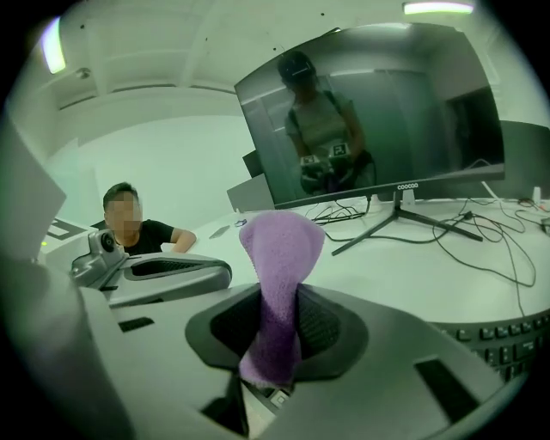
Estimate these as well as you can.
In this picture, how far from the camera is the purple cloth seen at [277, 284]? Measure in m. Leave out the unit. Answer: 0.089
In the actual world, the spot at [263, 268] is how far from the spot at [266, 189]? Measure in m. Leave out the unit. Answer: 0.759
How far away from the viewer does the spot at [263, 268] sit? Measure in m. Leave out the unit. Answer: 0.098
